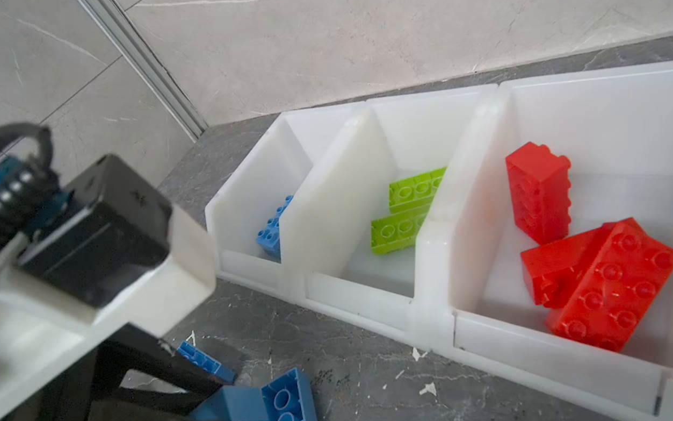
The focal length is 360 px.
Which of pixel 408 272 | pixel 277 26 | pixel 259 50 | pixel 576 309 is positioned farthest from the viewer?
pixel 259 50

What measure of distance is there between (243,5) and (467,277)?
1.735 feet

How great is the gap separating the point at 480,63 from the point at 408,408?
0.40m

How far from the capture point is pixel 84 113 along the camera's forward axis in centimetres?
67.7

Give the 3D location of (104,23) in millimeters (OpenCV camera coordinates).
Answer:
(-422, -317, 691)

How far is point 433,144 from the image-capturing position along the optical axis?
1.078 feet

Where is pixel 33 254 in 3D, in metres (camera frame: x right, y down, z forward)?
(-0.080, 0.011, 0.098)

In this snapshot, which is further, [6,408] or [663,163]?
[663,163]

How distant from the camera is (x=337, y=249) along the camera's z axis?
0.31m

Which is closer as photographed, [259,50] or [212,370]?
[212,370]

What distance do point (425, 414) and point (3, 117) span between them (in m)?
0.73

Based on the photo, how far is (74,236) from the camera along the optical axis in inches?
3.79

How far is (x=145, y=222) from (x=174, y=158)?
0.77m

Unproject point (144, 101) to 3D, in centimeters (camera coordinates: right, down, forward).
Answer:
(-38.9, -20.5, 76.0)

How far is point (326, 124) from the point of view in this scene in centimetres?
38.6

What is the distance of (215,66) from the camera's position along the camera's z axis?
27.08 inches

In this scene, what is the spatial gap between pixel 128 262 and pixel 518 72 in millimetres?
418

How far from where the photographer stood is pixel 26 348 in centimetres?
12.0

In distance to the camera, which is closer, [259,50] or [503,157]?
[503,157]

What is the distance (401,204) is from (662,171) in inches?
7.28

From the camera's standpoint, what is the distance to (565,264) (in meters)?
0.20

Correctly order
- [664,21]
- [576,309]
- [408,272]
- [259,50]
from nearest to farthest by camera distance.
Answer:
[576,309] < [408,272] < [664,21] < [259,50]

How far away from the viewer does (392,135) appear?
348mm
